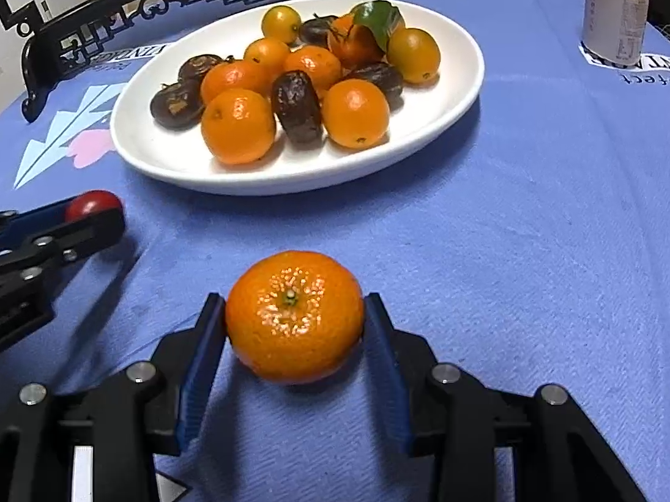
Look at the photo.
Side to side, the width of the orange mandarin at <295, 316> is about 4.2 centimetres.
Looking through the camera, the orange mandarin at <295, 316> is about 10.3 centimetres away.
